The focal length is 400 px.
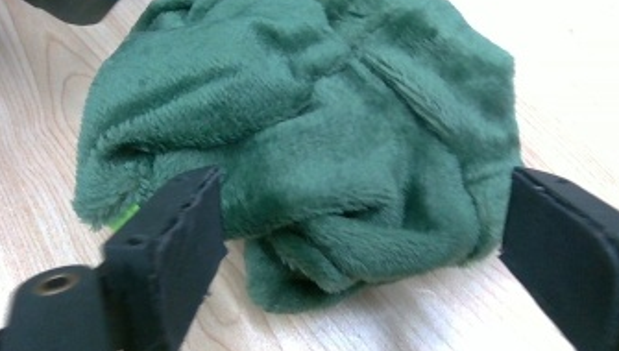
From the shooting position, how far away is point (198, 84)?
4.87 inches

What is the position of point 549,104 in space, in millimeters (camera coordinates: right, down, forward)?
(121, -36, 194)

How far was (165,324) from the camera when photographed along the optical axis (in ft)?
0.225

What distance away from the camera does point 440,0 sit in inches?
5.85

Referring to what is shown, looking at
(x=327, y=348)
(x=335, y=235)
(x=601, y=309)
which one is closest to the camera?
(x=601, y=309)

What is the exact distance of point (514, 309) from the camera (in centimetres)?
15.1

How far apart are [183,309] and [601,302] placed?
72 mm

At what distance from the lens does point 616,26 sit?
219mm

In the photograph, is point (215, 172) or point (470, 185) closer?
point (215, 172)

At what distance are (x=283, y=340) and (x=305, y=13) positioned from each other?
117 mm

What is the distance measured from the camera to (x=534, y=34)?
0.705ft

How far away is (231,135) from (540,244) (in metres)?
0.088

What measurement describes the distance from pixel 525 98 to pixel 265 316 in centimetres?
16.1

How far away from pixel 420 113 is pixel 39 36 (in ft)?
0.658

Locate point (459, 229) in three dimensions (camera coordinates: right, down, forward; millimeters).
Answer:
(45, 16, 118)

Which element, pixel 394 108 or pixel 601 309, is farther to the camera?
pixel 394 108

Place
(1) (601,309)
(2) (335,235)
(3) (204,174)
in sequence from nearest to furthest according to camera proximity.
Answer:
(1) (601,309)
(3) (204,174)
(2) (335,235)

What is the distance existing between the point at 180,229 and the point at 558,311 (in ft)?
0.240

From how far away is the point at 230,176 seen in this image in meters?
0.118

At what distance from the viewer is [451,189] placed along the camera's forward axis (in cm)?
12.2

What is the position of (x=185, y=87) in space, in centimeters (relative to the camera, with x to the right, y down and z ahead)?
(-3.8, -2.7, 12.4)

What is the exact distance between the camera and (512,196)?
0.089 meters

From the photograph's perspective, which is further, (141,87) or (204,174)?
(141,87)
